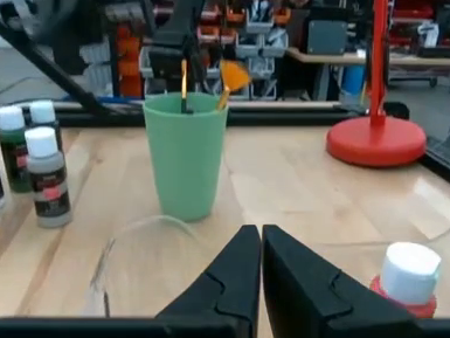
Question: Width of the green cup please. Give it in inches. Return JSON.
Answer: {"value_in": 2.7}

Question: how far away is the red lamp from the camera in this shot
Give it in inches. Return JSON.
Answer: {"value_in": 21.9}

